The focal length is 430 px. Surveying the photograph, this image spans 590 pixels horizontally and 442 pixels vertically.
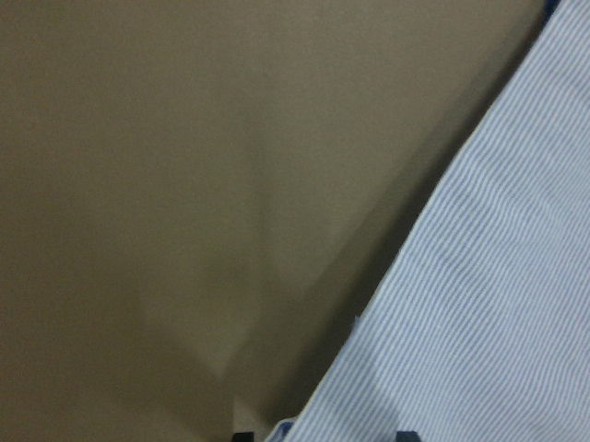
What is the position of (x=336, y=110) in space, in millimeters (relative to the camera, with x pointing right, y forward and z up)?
(15, 158, 42)

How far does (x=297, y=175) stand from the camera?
0.155m

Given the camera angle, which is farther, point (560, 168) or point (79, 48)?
point (560, 168)

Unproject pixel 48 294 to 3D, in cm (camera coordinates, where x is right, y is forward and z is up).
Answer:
(-7.7, 13.3, -2.2)

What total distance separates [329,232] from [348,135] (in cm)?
3.7

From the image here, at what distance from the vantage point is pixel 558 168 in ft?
0.590

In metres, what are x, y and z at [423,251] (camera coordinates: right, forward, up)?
(0.048, 0.162, -0.011)

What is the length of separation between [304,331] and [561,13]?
0.558 feet

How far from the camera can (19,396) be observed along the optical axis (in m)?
0.132

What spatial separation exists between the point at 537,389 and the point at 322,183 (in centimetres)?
12.6

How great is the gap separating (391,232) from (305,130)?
5.2cm

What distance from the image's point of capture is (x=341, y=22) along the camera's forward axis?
15.8 centimetres

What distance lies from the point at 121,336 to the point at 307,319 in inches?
2.52

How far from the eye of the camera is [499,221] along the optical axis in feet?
0.557

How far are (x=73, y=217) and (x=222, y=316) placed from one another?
58 mm

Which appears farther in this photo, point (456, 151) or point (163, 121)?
point (456, 151)

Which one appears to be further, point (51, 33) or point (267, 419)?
point (267, 419)

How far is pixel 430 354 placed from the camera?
0.163 m

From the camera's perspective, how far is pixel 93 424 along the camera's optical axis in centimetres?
13.9

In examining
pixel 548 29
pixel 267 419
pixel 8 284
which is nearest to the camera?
pixel 8 284

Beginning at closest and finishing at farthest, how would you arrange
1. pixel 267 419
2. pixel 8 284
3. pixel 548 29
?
pixel 8 284 < pixel 267 419 < pixel 548 29

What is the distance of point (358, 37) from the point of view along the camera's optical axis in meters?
0.160

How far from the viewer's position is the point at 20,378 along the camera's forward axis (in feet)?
0.433
